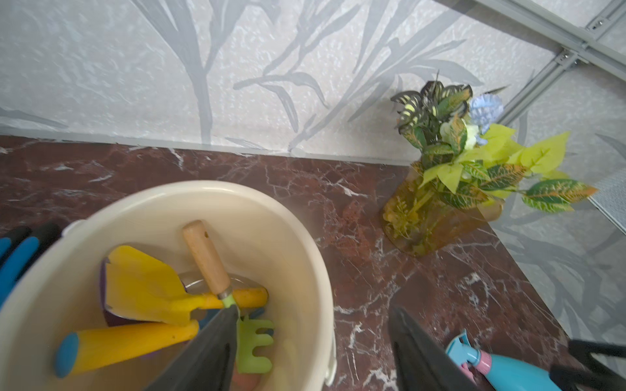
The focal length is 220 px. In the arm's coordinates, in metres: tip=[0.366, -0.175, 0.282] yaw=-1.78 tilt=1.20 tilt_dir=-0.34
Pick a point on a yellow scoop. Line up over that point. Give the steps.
Yellow scoop: at (146, 294)
Where the gripper would land: (255, 367)
Error right in the image ≈ -0.110 m
Error up in the image ≈ 0.042 m
Image right, in the arm's axes = (cos(yaw), sin(yaw)) = (cos(-1.78), sin(-1.78)) = (-0.208, -0.978)
Image up, in the arm's axes = (-sin(yaw), cos(yaw)) = (0.978, -0.208)
Move = error right × image right + error up × image up = -0.110 × (-0.208, -0.978) + 0.042 × (0.978, -0.208) = (0.064, 0.099) m
New position = tip + move = (0.366, -0.175) + (0.064, 0.099) = (0.430, -0.076) m
Length of the move = √(0.064² + 0.099²) = 0.118 m
Lined up already (within 0.02 m)? 0.118 ≥ 0.02, so no
